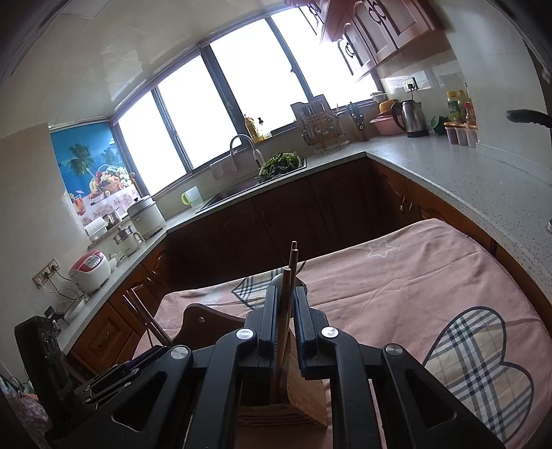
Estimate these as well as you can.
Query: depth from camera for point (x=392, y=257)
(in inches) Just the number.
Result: 14.5
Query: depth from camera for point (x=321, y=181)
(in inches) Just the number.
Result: 45.0
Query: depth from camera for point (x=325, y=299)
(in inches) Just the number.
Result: 14.1
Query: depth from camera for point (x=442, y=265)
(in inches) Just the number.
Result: 11.3
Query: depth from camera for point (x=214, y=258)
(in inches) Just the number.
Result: 58.0
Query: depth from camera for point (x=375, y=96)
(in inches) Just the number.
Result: 52.0
